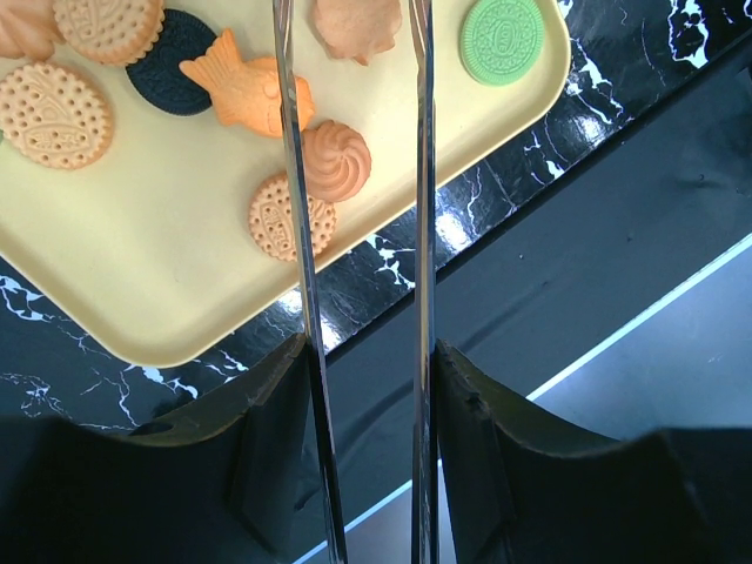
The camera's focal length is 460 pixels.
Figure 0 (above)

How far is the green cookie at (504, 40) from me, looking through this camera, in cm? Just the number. 23.8
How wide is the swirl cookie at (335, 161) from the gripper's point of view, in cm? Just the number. 3.5
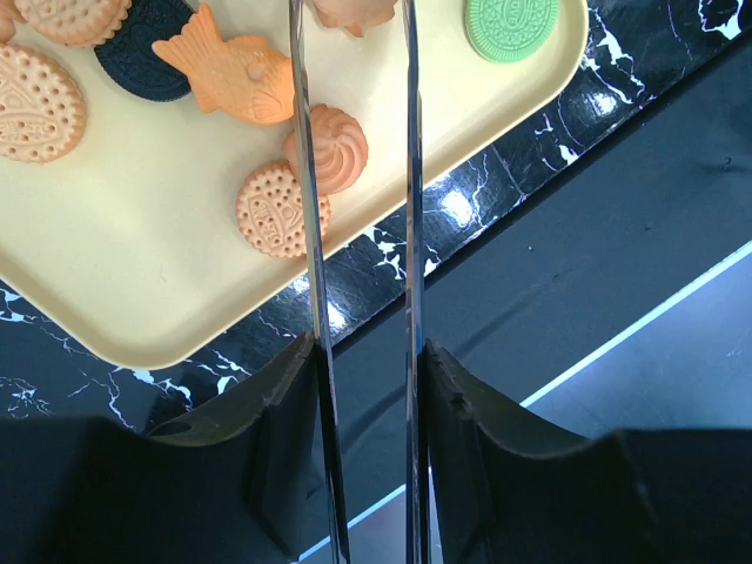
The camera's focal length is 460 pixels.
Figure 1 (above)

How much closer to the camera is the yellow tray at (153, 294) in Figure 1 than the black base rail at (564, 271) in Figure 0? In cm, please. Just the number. 5.7
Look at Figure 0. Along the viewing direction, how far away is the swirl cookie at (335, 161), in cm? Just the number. 23.4
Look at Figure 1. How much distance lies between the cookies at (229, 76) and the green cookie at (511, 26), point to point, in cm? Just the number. 13.4
